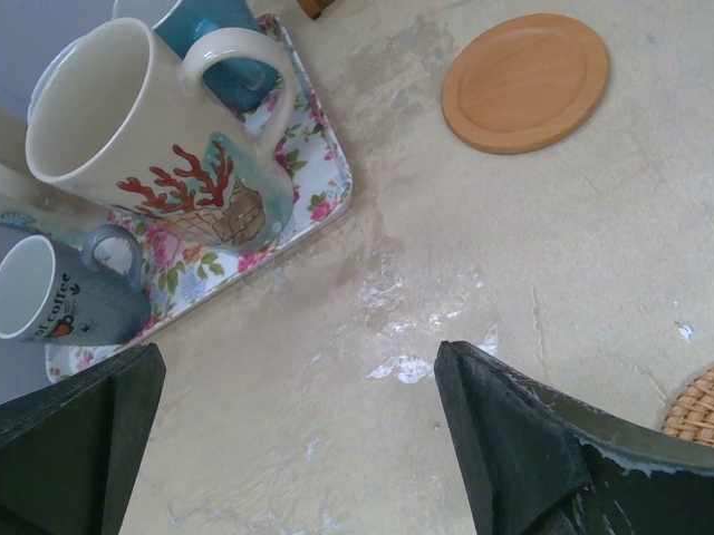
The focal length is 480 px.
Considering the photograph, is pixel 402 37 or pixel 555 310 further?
pixel 402 37

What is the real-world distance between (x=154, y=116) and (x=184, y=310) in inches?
6.19

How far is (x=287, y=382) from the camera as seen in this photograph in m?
0.291

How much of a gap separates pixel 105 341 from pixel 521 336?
10.90 inches

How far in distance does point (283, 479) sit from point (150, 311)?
168 mm

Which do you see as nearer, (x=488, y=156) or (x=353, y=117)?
(x=488, y=156)

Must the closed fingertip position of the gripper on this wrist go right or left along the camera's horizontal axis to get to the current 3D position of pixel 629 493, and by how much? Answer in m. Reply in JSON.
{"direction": "right", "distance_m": 0.051}

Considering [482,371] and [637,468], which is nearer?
[637,468]

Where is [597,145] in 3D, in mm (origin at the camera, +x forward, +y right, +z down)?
(256, 124, -63)

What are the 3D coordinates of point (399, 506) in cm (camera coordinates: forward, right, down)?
(24.1, 2.1, 12.0)

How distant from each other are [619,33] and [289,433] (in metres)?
0.290

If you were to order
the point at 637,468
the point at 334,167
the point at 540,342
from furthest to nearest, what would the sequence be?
the point at 334,167, the point at 540,342, the point at 637,468

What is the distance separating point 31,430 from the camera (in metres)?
0.079

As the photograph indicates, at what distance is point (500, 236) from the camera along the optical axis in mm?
263

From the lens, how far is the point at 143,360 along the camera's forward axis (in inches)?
5.06

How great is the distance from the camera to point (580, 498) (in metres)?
0.072

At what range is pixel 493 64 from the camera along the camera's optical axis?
29.2 cm

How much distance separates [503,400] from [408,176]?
0.708 ft

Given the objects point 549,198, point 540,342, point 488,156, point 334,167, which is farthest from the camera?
point 334,167

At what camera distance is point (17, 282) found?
30.3 cm

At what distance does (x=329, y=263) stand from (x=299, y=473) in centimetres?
12.5

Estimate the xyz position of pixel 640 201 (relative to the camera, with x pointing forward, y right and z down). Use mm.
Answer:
(239, 136, -32)

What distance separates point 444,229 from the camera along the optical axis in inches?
10.95

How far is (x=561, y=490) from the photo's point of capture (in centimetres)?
7.8

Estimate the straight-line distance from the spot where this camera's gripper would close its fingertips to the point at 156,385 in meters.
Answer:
0.045

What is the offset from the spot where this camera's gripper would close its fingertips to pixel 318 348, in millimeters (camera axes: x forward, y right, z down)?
(142, -6, 23)

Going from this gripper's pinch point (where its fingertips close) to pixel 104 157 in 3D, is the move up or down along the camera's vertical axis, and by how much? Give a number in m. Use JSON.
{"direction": "up", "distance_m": 0.076}
